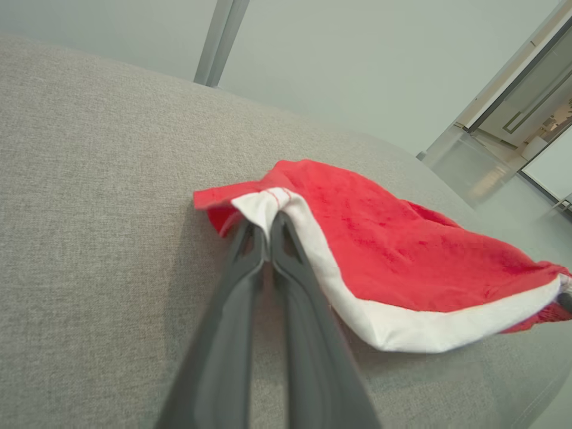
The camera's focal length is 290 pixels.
(1) i need the depth for the surface at (566, 73)
Reply in plain English.
Solution: It's about 343.0 centimeters away.
(2) If you measured from the camera, would the surface at (167, 264) or the surface at (439, 301) be closer? Reply in plain English.
Solution: The closer one is the surface at (167, 264).
(3) how much further is the surface at (485, 194) than the surface at (220, 50) from the cam
Reply in plain English.
Solution: About 154.8 centimeters further away.
